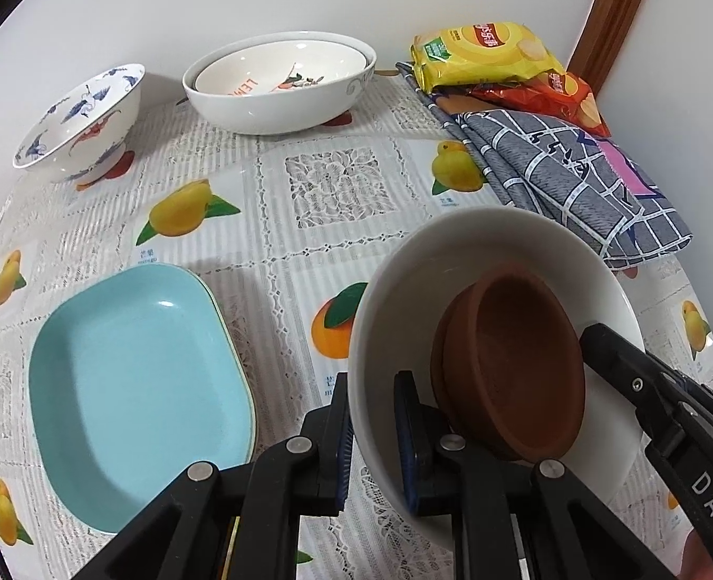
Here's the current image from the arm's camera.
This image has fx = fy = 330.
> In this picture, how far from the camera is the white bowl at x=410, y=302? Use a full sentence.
Looking through the camera, the white bowl at x=410, y=302 is about 114 millimetres away.
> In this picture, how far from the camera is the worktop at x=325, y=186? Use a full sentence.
Looking through the camera, the worktop at x=325, y=186 is about 256 millimetres away.
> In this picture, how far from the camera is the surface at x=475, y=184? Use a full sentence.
Looking through the camera, the surface at x=475, y=184 is about 276 millimetres away.
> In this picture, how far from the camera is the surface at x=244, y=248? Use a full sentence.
Looking through the camera, the surface at x=244, y=248 is about 223 millimetres away.
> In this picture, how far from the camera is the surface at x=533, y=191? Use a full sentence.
Looking through the camera, the surface at x=533, y=191 is about 239 millimetres away.
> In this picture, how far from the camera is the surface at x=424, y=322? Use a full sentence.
Looking through the camera, the surface at x=424, y=322 is about 118 millimetres away.
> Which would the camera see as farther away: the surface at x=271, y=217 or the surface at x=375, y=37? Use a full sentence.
Of the surface at x=271, y=217 and the surface at x=375, y=37, the more distant from the viewpoint is the surface at x=375, y=37.
